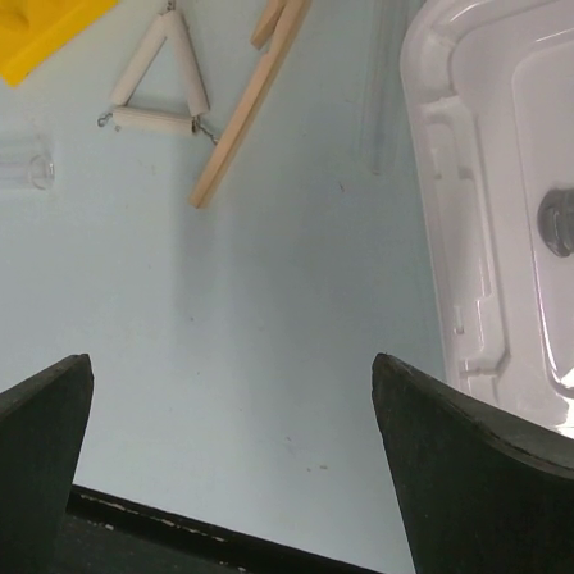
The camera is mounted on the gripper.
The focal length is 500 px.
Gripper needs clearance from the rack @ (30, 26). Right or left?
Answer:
right
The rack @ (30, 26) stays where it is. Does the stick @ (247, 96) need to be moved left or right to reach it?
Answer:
left
